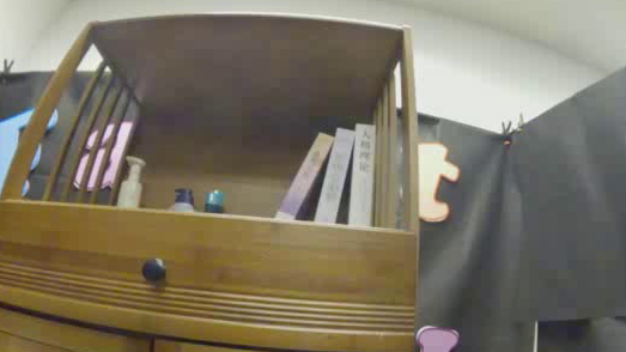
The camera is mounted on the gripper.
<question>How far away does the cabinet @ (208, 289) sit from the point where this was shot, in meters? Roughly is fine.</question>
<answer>0.38 meters</answer>
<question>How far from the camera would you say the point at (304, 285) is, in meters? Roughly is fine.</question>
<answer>0.39 meters</answer>
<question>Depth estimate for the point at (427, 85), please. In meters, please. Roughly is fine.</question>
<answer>1.90 meters</answer>
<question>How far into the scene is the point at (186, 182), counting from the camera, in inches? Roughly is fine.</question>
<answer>34 inches</answer>
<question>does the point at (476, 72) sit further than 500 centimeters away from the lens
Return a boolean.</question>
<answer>False</answer>
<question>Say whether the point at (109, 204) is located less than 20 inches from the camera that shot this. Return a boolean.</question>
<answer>False</answer>
